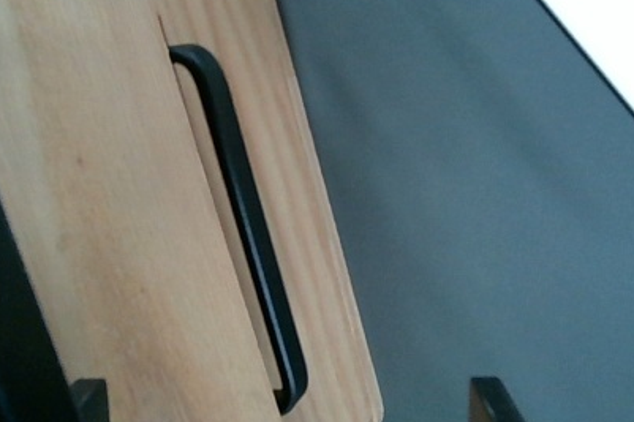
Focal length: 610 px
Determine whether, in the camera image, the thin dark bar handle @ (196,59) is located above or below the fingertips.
Above.

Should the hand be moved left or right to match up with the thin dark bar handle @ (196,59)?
Left.

